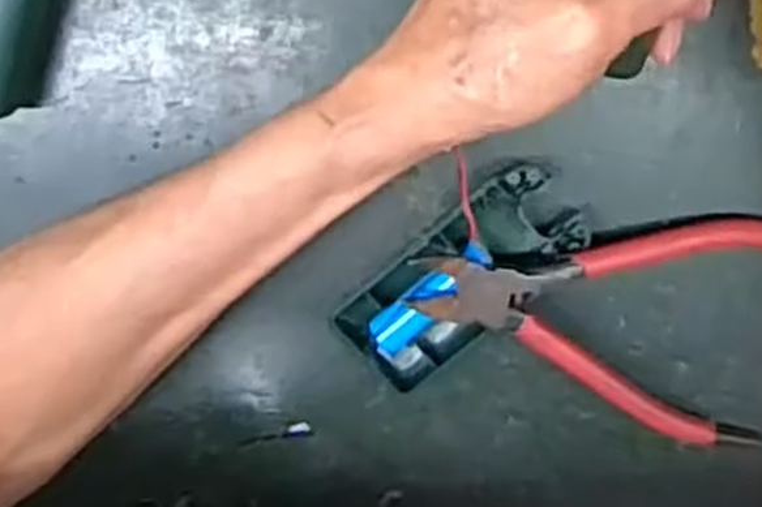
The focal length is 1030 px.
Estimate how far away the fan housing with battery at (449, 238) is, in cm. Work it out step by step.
Edge pixels: (347, 340), (552, 170)
Real size ≈ 9.7 cm
Size in the image = √((552 − 347)² + (340 − 170)²) = 266 px
Depth = focal length × real size ÷ size in the image = 1030 × 9.7 ÷ 266 = 37.6 cm
